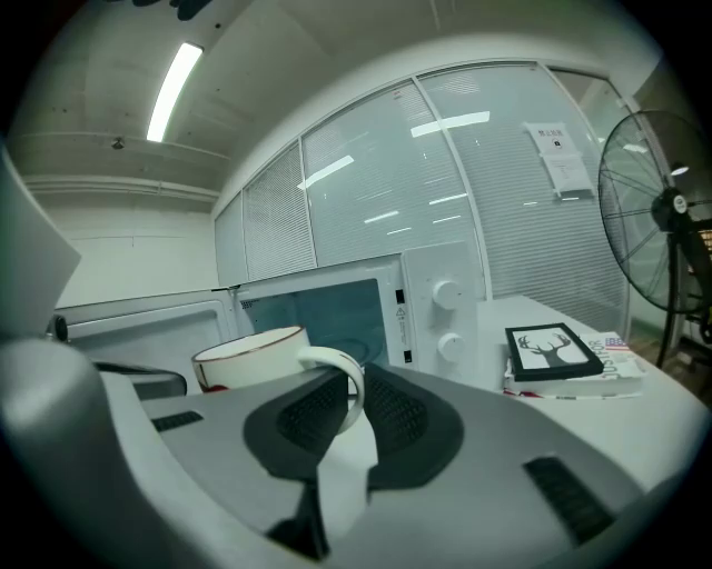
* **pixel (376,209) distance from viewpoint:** 98.6 cm.
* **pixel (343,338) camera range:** 50.9 cm.
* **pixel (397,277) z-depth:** 25.7 cm.
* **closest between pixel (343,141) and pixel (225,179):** Pixel (343,141).
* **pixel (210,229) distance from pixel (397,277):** 347.7 cm.
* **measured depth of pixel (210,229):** 234.8 cm.
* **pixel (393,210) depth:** 93.8 cm.
